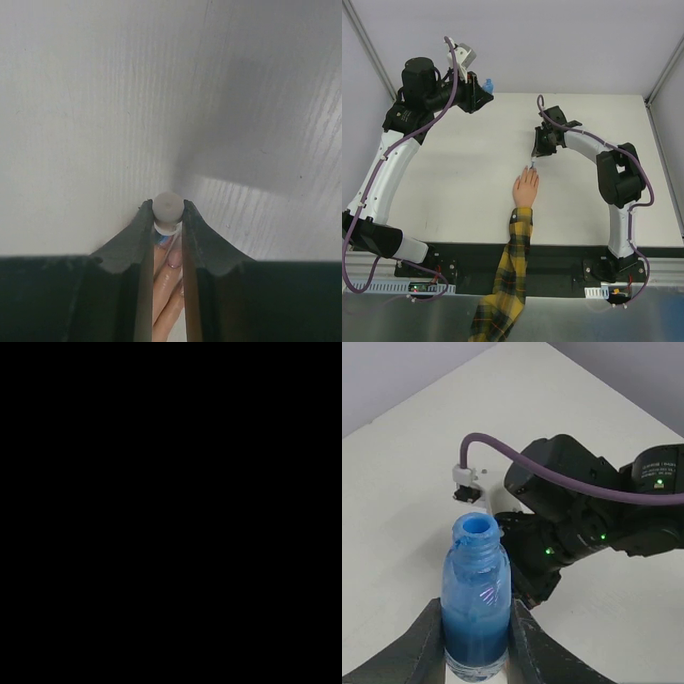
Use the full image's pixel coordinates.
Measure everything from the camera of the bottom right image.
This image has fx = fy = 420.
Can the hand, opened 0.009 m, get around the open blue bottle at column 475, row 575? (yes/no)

no

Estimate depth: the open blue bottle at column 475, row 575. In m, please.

I'd say 0.106 m.

